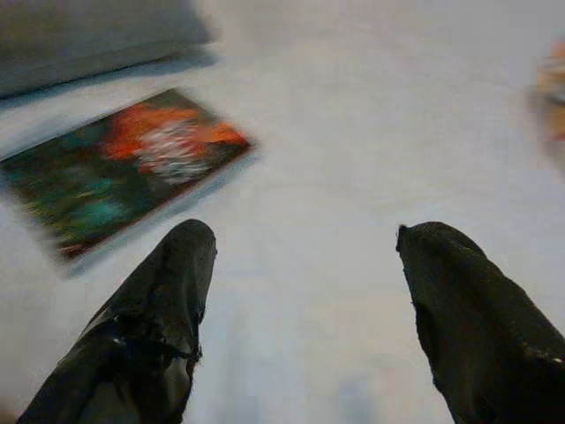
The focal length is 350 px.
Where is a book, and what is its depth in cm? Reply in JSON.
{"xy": [97, 178], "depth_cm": 30.7}
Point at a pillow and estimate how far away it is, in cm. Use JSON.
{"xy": [56, 41], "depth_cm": 35.7}
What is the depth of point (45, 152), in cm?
32.5
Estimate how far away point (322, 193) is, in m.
0.326
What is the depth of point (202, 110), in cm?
36.9
